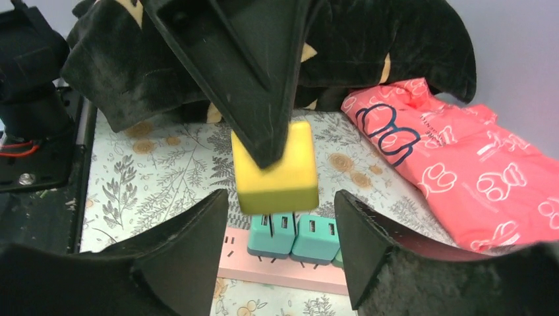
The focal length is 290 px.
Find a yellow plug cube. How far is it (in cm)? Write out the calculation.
Position in the image: (278, 187)
Edge pixels: (235, 175), (315, 164)
Size in pixels = sqrt((315 - 235)^2 + (175 - 164)^2) = 81 px
Actual size: about 3.9 cm
Distance from the camera = focal length * actual size / size in pixels = 290 * 3.9 / 81 = 14.0 cm
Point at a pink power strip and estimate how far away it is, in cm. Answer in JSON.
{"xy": [284, 272], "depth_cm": 26.9}
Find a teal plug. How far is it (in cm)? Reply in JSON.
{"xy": [315, 249], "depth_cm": 25.8}
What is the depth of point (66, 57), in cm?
31.7
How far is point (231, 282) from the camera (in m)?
0.28
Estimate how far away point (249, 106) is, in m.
0.13
